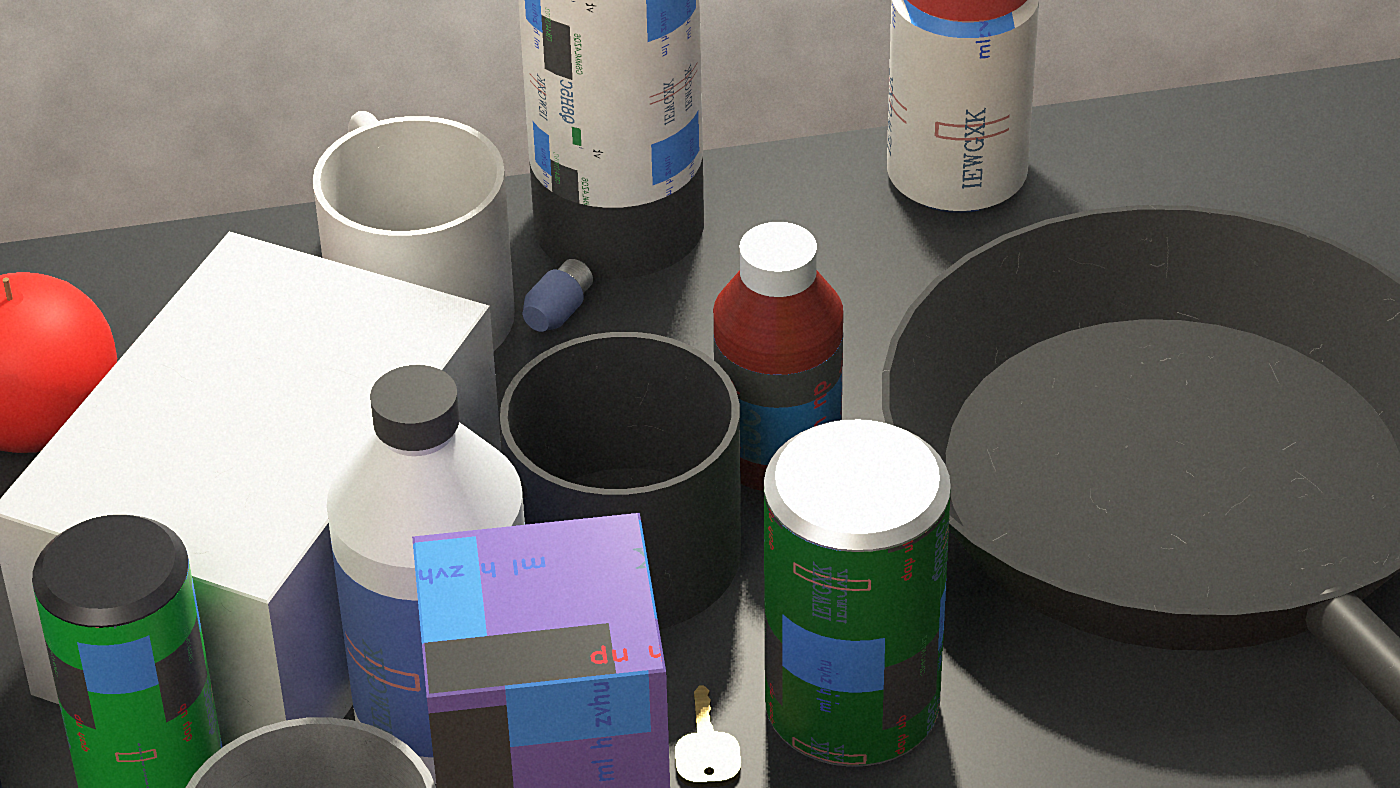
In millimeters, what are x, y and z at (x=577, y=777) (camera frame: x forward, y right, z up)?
(992, -38, -119)

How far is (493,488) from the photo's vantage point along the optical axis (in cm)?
112.4

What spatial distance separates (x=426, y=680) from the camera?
0.963 m

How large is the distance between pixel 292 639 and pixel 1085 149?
491mm

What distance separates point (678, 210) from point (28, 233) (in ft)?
1.963

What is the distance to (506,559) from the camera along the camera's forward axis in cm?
100.0

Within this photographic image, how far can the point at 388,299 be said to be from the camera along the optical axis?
1.242 m

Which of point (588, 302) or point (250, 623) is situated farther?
point (588, 302)

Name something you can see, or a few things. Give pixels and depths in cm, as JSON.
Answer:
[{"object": "plug", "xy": [557, 295], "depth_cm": 136.6}, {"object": "can", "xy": [854, 591], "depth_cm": 112.5}]

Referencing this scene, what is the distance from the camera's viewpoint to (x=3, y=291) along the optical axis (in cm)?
129.6

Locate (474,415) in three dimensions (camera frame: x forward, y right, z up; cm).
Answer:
(125.5, -8.8, -0.8)

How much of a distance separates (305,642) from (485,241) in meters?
0.231

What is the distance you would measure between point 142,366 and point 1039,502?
0.359 m

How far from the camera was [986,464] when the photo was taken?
130.6cm

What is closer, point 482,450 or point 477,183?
point 482,450

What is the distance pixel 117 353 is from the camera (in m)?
1.371

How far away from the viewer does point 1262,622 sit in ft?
3.941

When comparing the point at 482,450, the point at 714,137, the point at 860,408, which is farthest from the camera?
the point at 714,137
